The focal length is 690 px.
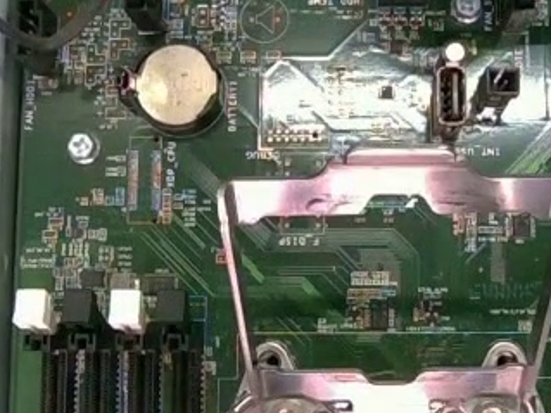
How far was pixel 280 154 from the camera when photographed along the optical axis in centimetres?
17.1

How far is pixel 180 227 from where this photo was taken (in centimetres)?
17.0

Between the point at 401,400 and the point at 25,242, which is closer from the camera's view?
the point at 401,400

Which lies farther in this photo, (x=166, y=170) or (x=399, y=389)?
(x=166, y=170)

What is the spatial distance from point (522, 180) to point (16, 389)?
0.13 meters

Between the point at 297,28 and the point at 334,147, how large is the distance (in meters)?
0.03

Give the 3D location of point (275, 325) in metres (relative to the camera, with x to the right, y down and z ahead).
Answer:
(0.000, 0.029, 0.163)

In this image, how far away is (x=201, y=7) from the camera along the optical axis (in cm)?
17.9

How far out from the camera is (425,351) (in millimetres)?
158

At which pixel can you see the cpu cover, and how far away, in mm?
(399,196), 165 mm

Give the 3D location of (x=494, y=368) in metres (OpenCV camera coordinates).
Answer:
(0.051, 0.038, 0.154)

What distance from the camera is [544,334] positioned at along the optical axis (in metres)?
0.15

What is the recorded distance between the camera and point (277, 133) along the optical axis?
0.17 metres

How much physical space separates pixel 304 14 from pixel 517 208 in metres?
0.07

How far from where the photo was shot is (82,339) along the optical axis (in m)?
0.16

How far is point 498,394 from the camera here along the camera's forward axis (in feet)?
0.49

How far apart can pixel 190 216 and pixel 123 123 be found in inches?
1.14
